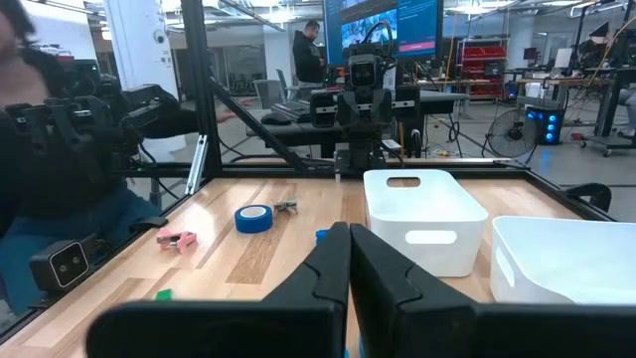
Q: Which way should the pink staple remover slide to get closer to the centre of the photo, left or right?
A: right
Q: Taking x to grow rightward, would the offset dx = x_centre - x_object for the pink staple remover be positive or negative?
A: positive
